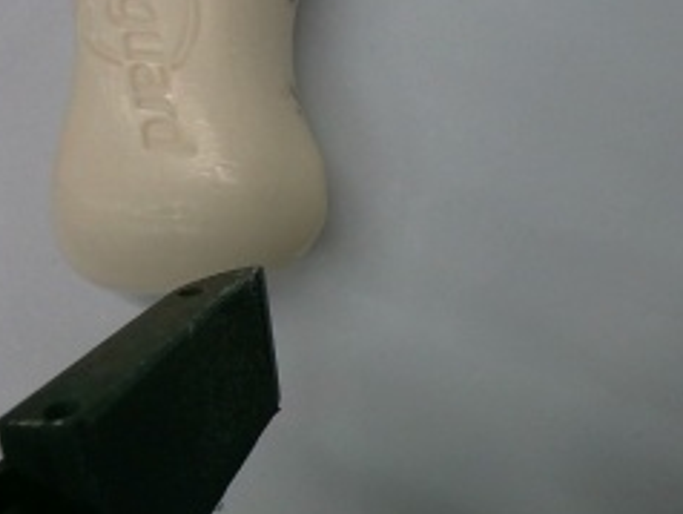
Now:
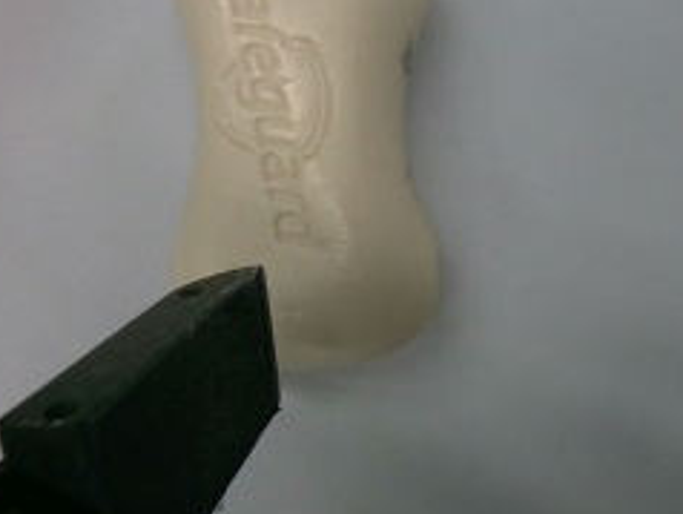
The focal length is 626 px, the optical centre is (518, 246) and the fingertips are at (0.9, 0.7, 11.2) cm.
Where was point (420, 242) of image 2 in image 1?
[303, 154]
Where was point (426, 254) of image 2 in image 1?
[310, 165]
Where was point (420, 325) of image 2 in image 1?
[306, 236]
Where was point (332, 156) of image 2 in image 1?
[201, 65]
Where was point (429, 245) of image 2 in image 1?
[313, 157]
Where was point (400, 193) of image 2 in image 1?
[280, 106]
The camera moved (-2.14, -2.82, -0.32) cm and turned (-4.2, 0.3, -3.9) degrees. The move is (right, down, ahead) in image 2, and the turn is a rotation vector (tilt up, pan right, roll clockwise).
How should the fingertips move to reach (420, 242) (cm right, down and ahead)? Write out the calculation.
Match in image 1: (303, 154)
Lens distortion: small
Corrected for the turn = (303, 154) rotated by (4.2, -0.3, 3.9) degrees = (305, 91)
Shift in y = 91 - 242 = -151 px
Pixels from centre = 91 - 246 = -155 px
Depth = (focal length * move down - pixels from centre * move ahead) / shift = (626 * (-2.82) - (-155) * (-0.32)) / (-151) = (-1765.32 - 49.6) / (-151) = -1814.92 / (-151) = 12.0 cm
Right of the camera = (x - centre x) * depth / focal length = (420 - 518) * 12.0 / 626 = -1.9 cm
Down from the camera = (y - centre y) * depth / focal length = (242 - 246) * 12.0 / 626 = -0.1 cm
Offset = (right, down, depth) - fingertips = (-1.9, -0.1, 12.0) - (0.9, 0.7, 11.2) = (-2.8, -0.8, 0.8) cm
Is that point where the fingertips would close? maybe
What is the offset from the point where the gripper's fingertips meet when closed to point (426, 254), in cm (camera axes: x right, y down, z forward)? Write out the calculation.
Match in image 1: (310, 165)
Lens distortion: small
Corrected for the turn = (310, 165) rotated by (4.2, -0.3, 3.9) degrees = (311, 103)
Shift in y = 103 - 254 = -151 px
Pixels from centre = 103 - 246 = -143 px
Depth = (focal length * move down - pixels from centre * move ahead) / shift = (626 * (-2.82) - (-143) * (-0.32)) / (-151) = (-1765.32 - 45.76) / (-151) = -1811.08 / (-151) = 12.0 cm
Right of the camera = (x - centre x) * depth / focal length = (426 - 518) * 12.0 / 626 = -1.8 cm
Down from the camera = (y - centre y) * depth / focal length = (254 - 246) * 12.0 / 626 = 0.2 cm
Offset = (right, down, depth) - fingertips = (-1.8, 0.2, 12.0) - (0.9, 0.7, 11.2) = (-2.7, -0.5, 0.8) cm
Is that point where the fingertips would close? maybe
